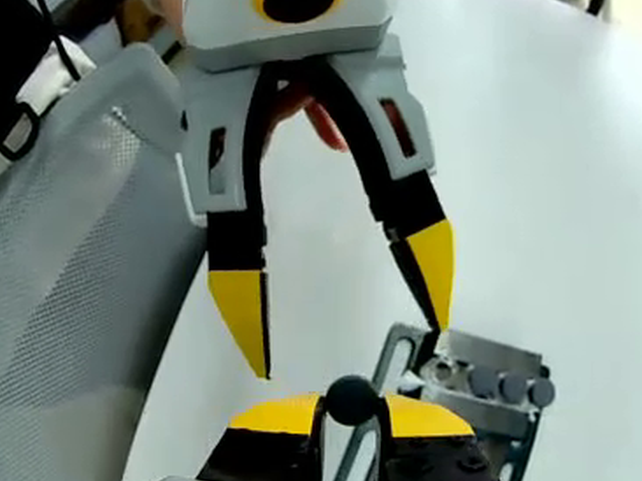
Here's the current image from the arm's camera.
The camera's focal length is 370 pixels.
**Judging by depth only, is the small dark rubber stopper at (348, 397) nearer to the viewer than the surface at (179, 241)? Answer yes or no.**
yes

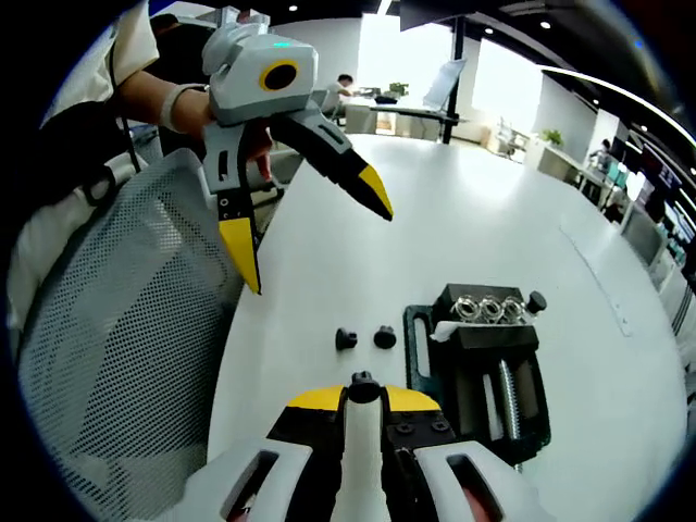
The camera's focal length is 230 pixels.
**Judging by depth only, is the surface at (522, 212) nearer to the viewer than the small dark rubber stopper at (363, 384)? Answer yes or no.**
no

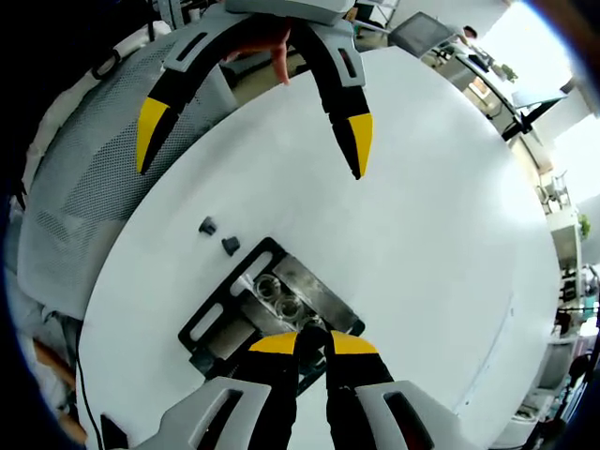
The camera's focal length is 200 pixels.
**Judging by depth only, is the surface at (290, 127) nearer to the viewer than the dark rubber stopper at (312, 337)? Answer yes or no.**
no

